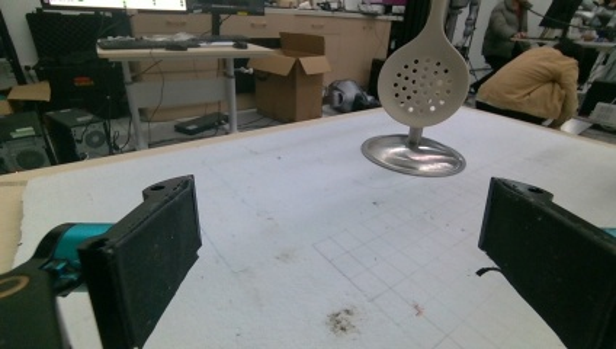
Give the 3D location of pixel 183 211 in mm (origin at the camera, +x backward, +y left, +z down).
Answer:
(-79, 31, 9)

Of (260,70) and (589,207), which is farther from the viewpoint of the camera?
(260,70)

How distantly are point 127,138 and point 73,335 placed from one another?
212.4 centimetres

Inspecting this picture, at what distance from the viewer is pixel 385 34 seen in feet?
10.893

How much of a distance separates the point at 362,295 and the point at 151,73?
2129 millimetres

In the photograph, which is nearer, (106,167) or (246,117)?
(106,167)

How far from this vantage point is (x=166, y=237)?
0.070 metres

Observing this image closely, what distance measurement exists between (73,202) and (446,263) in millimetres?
363

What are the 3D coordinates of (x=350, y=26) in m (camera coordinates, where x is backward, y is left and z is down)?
(-3.030, -0.411, -1.421)

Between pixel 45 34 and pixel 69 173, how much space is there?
8.763 feet

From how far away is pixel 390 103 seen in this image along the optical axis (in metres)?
0.411

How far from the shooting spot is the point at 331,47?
118.04 inches

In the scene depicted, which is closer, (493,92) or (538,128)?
(538,128)

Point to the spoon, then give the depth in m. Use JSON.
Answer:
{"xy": [423, 80], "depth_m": 0.389}

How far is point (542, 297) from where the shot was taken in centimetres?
7.3

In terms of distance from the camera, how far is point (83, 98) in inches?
91.94

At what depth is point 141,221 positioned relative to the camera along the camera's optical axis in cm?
6.2

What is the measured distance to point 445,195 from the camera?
0.364 metres
